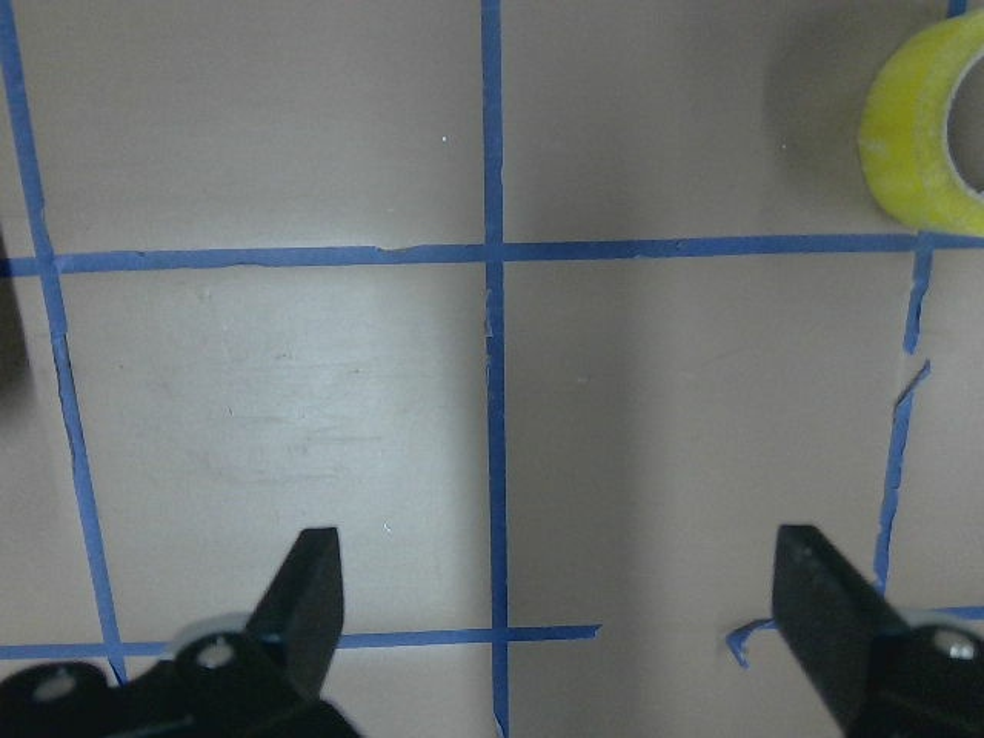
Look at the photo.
Distance of the tape near (x=914, y=177) from the gripper fingertips?
(a) 29.2 cm
(b) 13.5 cm
a
